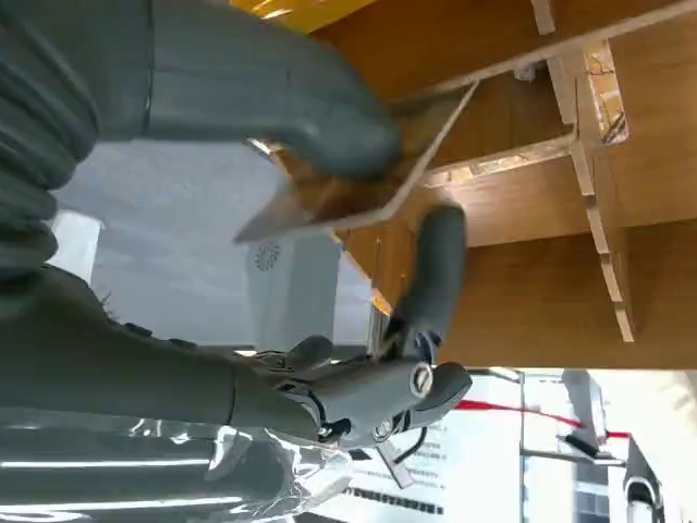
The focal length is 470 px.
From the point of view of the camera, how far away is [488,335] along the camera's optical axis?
8.68 inches

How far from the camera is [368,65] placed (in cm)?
15.2

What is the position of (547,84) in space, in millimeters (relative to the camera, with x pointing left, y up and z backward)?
(-58, 52, -135)

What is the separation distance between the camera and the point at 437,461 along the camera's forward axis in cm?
497.2

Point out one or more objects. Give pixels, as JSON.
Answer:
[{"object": "tan card", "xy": [346, 191]}]

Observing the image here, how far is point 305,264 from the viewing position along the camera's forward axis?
130.9cm

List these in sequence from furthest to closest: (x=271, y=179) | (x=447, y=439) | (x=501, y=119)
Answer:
(x=447, y=439)
(x=271, y=179)
(x=501, y=119)

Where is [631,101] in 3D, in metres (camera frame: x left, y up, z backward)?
(-0.098, 0.056, -0.158)

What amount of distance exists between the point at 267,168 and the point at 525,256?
180.8cm

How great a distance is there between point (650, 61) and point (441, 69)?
0.074 metres

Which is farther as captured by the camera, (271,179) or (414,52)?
(271,179)

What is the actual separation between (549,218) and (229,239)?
8.887ft

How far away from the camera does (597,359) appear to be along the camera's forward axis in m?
0.188

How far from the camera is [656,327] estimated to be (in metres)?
0.179

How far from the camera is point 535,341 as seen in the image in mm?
206

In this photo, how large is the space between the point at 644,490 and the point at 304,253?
1377mm

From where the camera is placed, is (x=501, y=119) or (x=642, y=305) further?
(x=642, y=305)

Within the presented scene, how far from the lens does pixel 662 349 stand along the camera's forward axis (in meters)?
0.175
